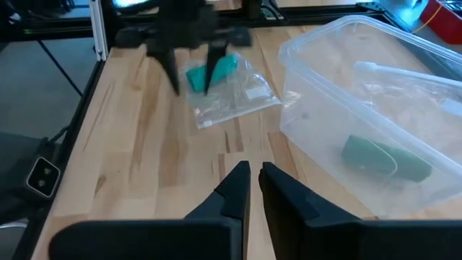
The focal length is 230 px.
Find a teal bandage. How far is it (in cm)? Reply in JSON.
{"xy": [227, 64], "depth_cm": 47.8}
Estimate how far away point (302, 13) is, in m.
0.656
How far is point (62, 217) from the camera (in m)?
0.303
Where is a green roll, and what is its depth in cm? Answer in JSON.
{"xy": [364, 156], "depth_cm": 27.6}
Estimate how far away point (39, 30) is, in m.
0.582
